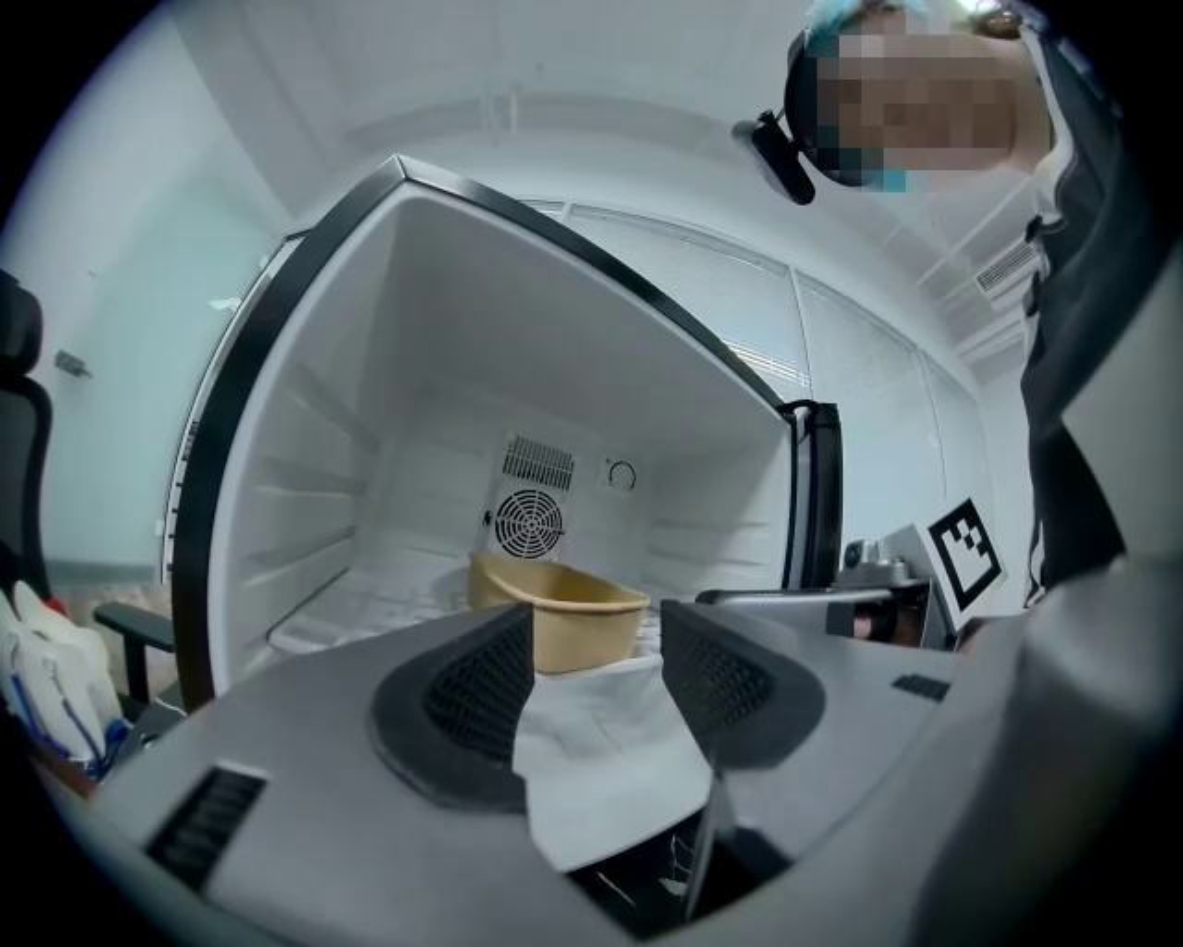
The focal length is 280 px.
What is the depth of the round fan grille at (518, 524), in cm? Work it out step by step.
Physical span ≈ 7.9 cm
Opposite edges: (494, 524), (561, 524)
Span in the image = 561 − 494 = 67 px
Distance from the camera = focal length × physical span / span in the image = 280 × 7.9 / 67 = 33.0 cm
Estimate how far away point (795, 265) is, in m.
1.022
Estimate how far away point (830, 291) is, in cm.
103.5
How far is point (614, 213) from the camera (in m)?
0.992
